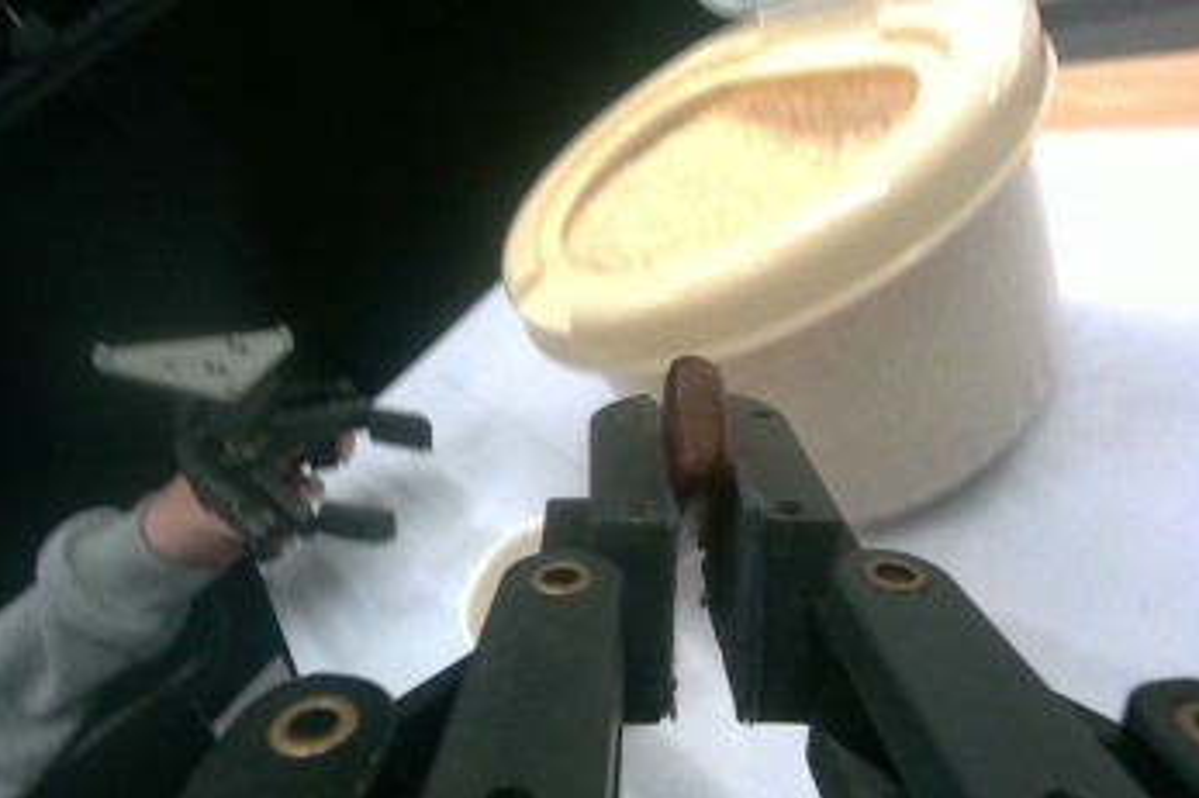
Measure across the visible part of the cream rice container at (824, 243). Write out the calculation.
Actual span ≈ 19.7 cm
Edge pixels: (502, 257), (1048, 263)
Span in pixels = √((1048 − 502)² + (263 − 257)²) = 546 px
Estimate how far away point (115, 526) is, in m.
0.474
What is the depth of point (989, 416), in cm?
26.3
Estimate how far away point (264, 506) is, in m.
0.408
